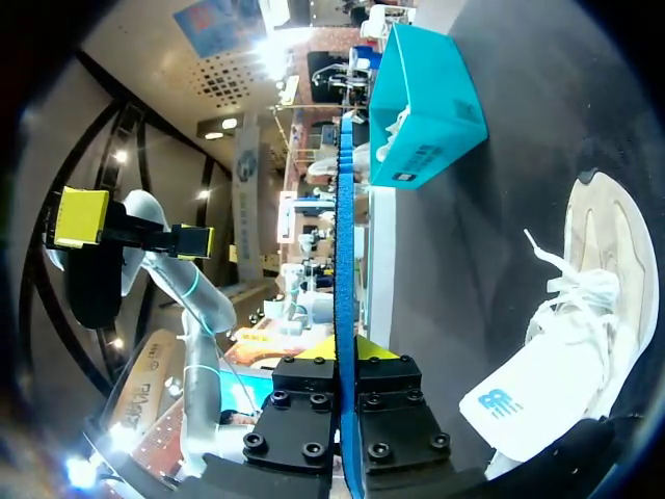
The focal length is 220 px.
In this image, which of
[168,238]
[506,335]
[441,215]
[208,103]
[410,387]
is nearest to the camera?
[410,387]

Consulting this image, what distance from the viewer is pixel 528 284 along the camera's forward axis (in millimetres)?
203

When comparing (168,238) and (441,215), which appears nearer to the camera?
(168,238)

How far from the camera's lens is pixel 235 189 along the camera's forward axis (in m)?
6.107

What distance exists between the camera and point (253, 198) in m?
6.212

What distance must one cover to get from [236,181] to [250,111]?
226.4cm

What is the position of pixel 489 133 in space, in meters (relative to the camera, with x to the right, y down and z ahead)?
(0.229, -0.196, 0.256)

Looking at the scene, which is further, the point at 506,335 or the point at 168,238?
the point at 506,335

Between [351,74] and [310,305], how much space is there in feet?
18.901

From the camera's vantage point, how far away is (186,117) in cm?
427.0

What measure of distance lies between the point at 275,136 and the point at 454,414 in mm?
6973

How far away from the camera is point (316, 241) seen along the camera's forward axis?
2.746 metres

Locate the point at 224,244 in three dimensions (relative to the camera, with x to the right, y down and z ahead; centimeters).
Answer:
(-443.1, -39.5, 703.6)

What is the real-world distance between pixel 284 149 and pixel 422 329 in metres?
6.798

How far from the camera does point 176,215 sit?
473.4 centimetres

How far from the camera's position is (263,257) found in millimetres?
6803

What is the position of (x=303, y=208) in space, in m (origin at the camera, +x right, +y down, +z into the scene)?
(-0.580, -0.631, 2.833)

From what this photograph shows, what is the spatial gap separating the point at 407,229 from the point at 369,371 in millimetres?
671

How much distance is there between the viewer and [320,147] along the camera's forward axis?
5677 mm

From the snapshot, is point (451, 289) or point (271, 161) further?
point (271, 161)

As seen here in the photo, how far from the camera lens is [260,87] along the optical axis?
4.274 meters

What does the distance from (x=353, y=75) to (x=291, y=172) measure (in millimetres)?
3444

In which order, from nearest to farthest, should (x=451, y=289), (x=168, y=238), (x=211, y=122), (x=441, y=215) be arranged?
1. (x=168, y=238)
2. (x=451, y=289)
3. (x=441, y=215)
4. (x=211, y=122)
